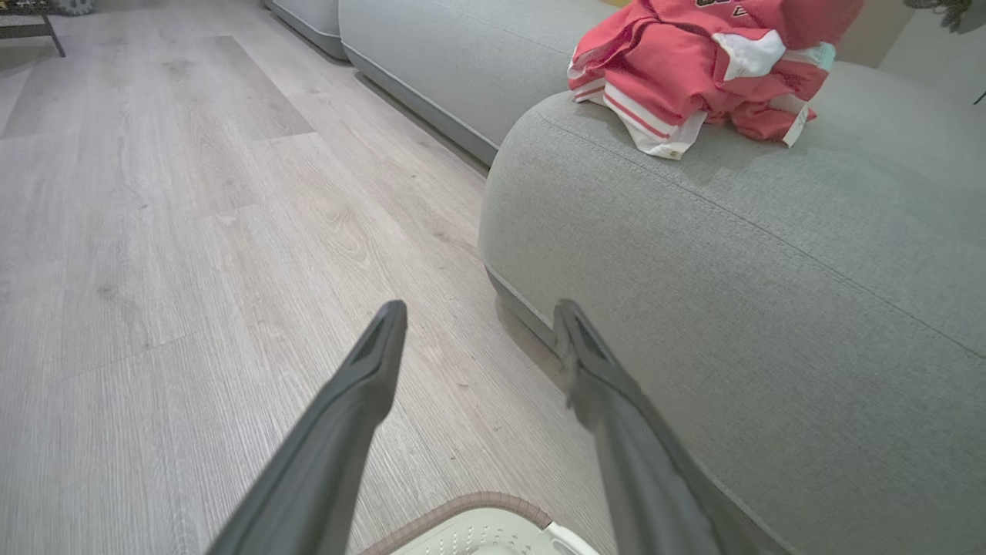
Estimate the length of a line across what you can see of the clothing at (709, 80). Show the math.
Real span ≈ 24.9 cm
Edges: (568, 80), (825, 80)
Apparent span = 825 - 568 = 257 px
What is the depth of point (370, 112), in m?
1.225
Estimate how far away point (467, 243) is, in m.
0.780
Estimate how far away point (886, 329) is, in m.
0.248
